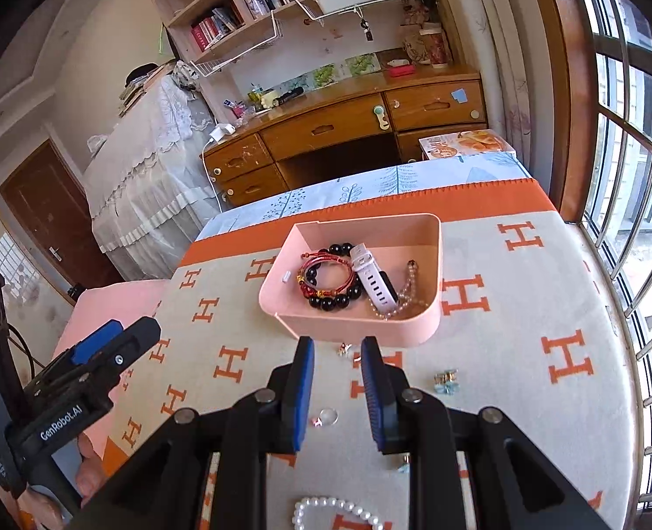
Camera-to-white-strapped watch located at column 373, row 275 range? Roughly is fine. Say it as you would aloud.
Two hundred fourteen millimetres.
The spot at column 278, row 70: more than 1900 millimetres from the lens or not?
No.
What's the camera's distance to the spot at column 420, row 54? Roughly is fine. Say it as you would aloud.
Eight hundred forty millimetres.
